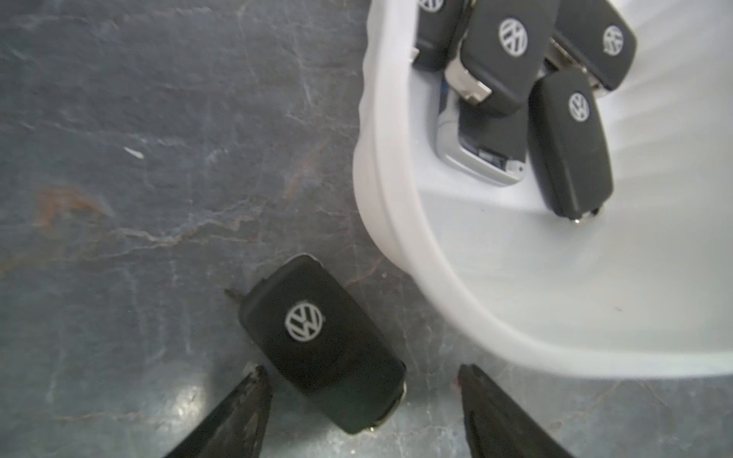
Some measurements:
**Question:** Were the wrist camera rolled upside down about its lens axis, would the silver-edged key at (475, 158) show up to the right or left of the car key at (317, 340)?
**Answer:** left

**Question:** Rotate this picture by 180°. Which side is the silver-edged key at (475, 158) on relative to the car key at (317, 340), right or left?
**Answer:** left

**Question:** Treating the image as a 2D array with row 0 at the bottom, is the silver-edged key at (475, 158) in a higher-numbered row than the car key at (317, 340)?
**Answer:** yes

